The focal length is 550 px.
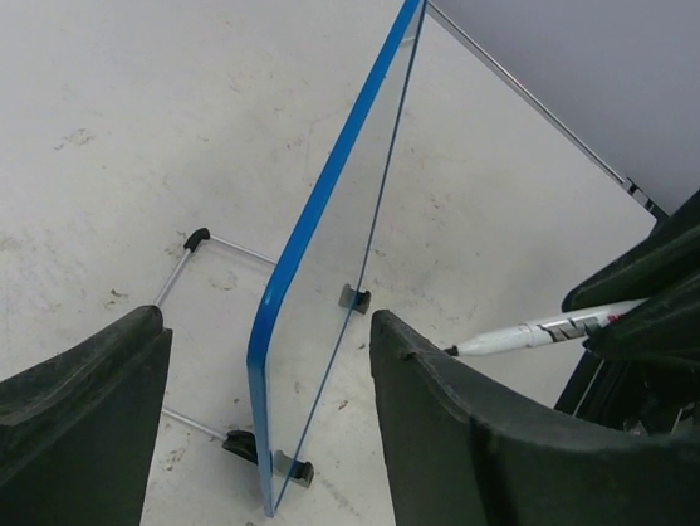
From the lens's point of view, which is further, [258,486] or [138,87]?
[138,87]

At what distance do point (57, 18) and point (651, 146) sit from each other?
2.482 ft

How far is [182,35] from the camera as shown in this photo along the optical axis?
0.570 metres

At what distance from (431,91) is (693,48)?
307 mm

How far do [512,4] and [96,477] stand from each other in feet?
2.735

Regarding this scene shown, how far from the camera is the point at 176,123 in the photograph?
517 mm

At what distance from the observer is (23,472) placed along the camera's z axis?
2.54 inches

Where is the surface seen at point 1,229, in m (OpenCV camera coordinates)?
(-0.280, -0.027, 0.405)

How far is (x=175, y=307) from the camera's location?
1.442 feet

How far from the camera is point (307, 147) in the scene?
57.2 cm

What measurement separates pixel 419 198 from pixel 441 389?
52.6 centimetres

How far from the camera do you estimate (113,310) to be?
417mm

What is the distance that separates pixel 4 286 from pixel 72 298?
5.1cm

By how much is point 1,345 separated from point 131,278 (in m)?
0.108

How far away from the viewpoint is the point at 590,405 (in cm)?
57.2

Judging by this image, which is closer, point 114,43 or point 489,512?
point 489,512

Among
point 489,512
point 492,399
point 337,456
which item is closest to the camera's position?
point 489,512

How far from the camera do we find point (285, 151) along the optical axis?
558mm

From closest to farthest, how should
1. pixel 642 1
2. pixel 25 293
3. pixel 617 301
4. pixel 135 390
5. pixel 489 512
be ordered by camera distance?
pixel 489 512
pixel 135 390
pixel 617 301
pixel 25 293
pixel 642 1

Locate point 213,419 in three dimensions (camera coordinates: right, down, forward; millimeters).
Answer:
(-107, 122, 414)

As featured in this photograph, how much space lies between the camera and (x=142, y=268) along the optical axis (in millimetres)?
442

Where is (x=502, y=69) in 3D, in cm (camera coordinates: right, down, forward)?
(21.5, -27.7, 80.6)
